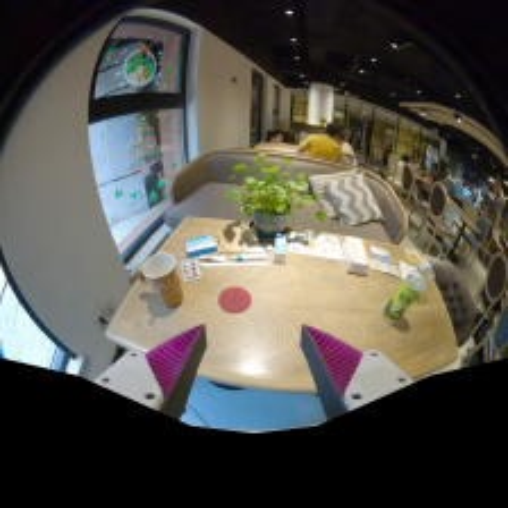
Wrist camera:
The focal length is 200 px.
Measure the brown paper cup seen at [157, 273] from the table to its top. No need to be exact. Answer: 128 millimetres
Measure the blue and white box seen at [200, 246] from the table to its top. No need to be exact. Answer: 31 millimetres
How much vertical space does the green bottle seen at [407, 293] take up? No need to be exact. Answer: 166 millimetres
